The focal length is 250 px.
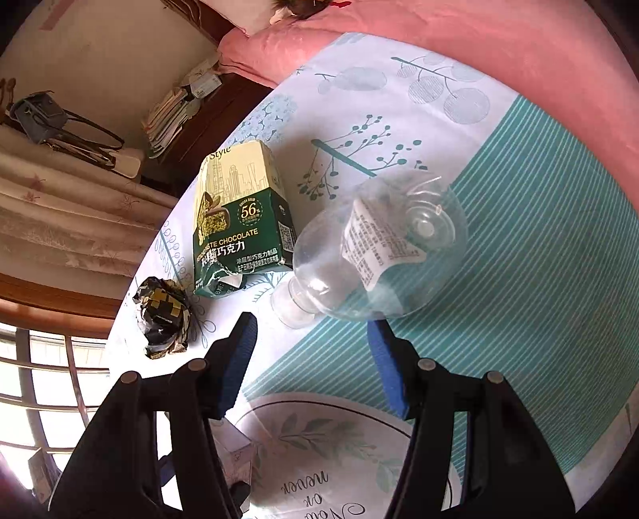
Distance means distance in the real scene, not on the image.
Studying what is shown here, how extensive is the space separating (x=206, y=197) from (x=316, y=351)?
0.438 ft

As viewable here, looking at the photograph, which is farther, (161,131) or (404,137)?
(161,131)

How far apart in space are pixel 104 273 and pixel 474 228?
2.982 ft

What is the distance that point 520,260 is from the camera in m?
0.108

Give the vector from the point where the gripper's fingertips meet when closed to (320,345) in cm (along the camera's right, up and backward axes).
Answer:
(0.4, -2.6, -2.6)

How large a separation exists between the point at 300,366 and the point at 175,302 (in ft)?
0.380

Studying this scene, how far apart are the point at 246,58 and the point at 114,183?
0.613 m

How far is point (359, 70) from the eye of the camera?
191 millimetres

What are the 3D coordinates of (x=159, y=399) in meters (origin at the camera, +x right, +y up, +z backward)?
(-0.052, -0.051, -0.060)

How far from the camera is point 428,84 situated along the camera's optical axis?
0.156 meters

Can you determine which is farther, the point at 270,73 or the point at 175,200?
the point at 175,200

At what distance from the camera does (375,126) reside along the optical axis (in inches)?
6.71

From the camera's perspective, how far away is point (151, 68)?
25.69 inches

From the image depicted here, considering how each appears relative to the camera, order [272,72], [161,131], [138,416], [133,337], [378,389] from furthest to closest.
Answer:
[161,131] → [272,72] → [133,337] → [378,389] → [138,416]

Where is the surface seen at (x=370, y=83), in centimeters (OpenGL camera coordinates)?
(5.2, 15.3, -18.2)

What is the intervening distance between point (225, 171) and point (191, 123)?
2.541ft

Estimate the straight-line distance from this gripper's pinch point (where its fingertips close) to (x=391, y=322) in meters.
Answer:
0.047

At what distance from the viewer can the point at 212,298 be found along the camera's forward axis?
20.9 centimetres

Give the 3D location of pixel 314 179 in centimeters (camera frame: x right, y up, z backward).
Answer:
(0.1, 5.5, -18.4)

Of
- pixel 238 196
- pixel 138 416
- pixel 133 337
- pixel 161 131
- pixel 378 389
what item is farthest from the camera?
pixel 161 131

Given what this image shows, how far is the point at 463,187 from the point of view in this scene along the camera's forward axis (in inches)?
5.23

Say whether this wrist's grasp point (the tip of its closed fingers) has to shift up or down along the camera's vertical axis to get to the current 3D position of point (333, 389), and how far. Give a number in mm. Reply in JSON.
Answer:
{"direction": "down", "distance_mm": 55}

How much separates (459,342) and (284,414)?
0.131 metres

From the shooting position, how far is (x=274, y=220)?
0.150 metres

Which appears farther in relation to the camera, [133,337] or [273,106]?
[133,337]

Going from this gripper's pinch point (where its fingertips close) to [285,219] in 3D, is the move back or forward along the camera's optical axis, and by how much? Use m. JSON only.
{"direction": "forward", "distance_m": 0.034}

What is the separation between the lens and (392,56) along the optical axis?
0.177 m
